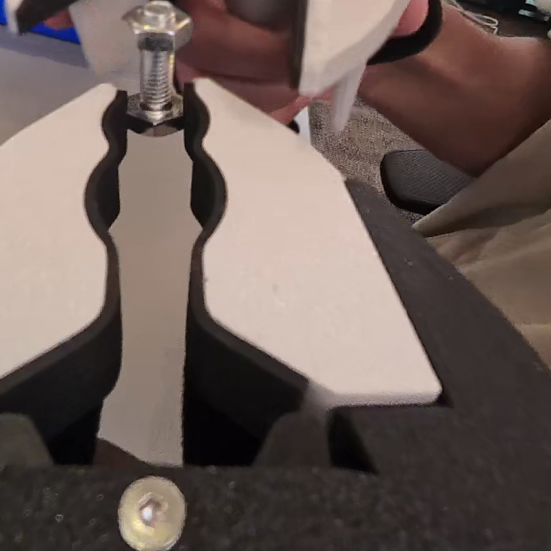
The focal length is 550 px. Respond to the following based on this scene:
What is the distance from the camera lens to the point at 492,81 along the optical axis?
0.357 m

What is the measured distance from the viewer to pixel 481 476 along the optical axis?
6.8cm

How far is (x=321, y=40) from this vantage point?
0.094m

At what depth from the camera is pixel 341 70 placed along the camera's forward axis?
99mm

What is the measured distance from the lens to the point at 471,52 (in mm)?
342

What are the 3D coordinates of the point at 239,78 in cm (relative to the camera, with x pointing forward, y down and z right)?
(20.1, -7.7, -1.4)

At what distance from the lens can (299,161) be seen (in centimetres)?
10.0

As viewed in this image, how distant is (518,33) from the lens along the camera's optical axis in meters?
2.746

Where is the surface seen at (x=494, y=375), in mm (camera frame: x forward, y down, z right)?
(76, 9, 24)

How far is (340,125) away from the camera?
5.90 inches

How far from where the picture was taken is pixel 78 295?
2.89 inches

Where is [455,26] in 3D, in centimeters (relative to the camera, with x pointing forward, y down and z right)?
(33.1, -15.2, 10.6)
